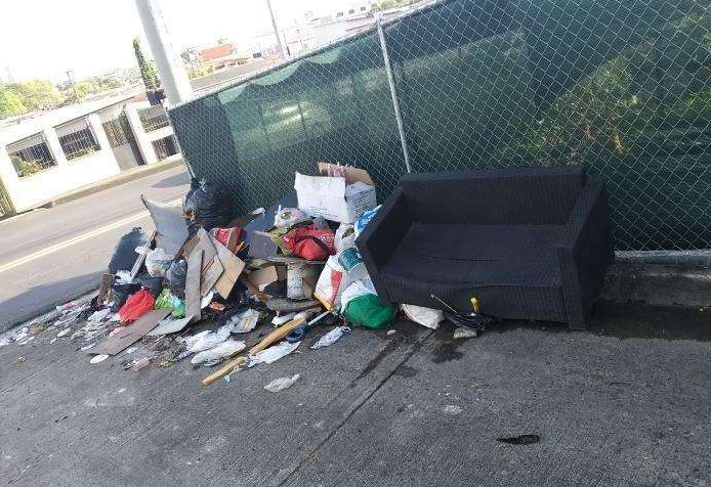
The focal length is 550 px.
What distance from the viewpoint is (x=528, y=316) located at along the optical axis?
328 cm

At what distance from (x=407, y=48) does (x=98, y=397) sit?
11.9ft

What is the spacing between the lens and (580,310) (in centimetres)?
308

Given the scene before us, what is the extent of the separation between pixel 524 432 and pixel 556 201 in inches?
63.0

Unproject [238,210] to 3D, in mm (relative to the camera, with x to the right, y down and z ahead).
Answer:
(-1441, -409, 6737)

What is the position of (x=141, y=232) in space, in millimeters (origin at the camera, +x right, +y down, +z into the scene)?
(-2852, -144, 7324)

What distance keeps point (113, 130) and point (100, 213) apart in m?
10.5

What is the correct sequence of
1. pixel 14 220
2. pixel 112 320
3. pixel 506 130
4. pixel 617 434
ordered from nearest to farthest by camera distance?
1. pixel 617 434
2. pixel 506 130
3. pixel 112 320
4. pixel 14 220

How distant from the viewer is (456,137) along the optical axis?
4.19 m

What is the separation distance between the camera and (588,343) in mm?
3165

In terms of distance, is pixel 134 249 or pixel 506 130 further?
pixel 134 249

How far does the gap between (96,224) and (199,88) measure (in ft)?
81.4

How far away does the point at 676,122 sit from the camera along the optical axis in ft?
10.6

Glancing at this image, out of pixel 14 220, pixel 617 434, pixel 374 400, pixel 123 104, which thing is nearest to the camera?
pixel 617 434

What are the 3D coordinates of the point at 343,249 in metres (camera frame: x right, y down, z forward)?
(-0.10, 0.05, 4.46)

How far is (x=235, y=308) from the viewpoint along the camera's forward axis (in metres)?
5.02

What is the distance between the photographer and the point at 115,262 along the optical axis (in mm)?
6840

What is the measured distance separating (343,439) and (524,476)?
3.23 ft

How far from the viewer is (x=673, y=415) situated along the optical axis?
2.46 metres

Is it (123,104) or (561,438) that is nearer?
(561,438)

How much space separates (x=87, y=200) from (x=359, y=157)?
1615cm

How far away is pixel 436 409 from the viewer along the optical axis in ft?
9.73

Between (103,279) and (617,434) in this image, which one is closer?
(617,434)
